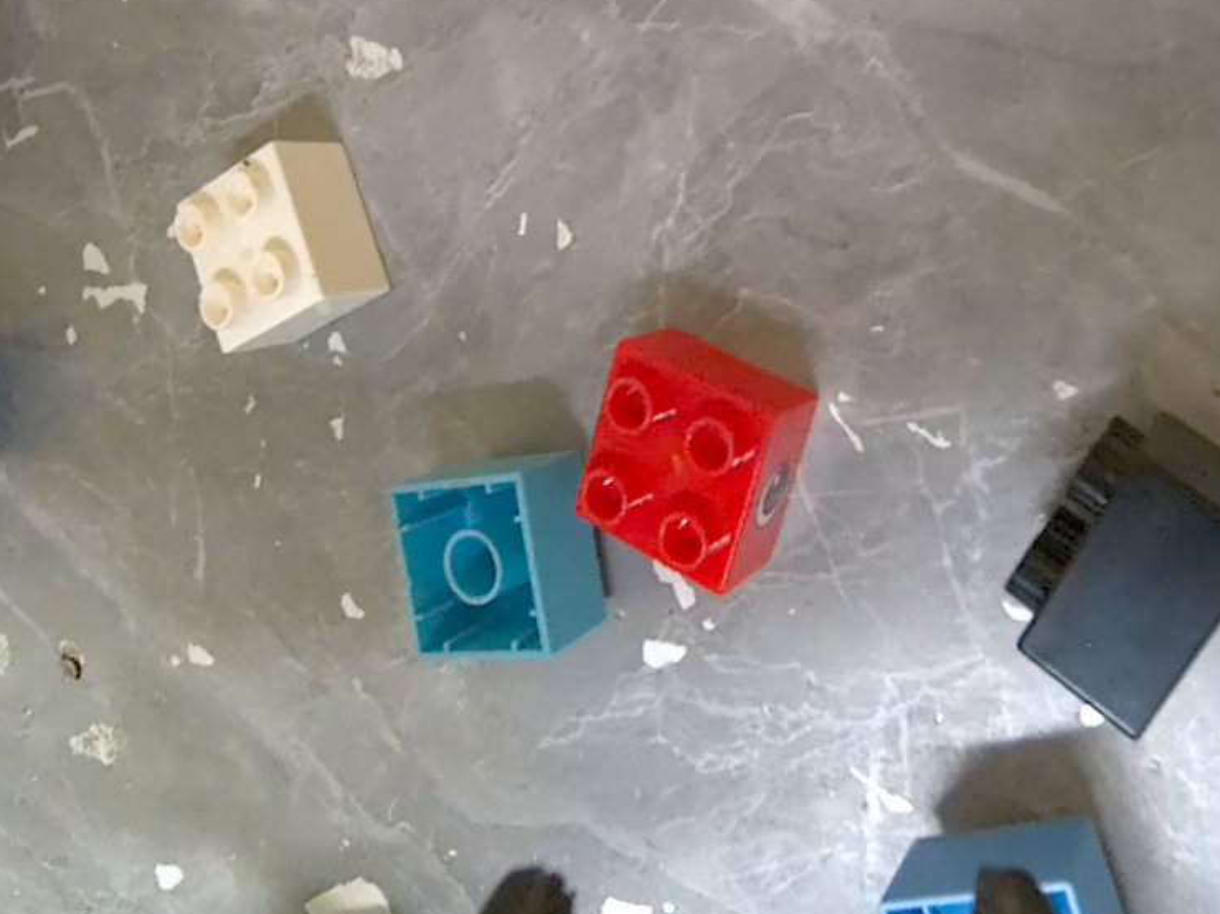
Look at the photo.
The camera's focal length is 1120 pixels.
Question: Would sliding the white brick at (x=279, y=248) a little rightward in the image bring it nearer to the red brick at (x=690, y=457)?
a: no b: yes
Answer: b

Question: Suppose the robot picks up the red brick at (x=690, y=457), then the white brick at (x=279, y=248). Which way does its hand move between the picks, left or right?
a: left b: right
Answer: a

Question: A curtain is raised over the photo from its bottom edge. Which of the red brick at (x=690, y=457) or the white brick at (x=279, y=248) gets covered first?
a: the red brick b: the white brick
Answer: a

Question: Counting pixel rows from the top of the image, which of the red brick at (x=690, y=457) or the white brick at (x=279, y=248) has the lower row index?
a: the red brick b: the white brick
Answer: b

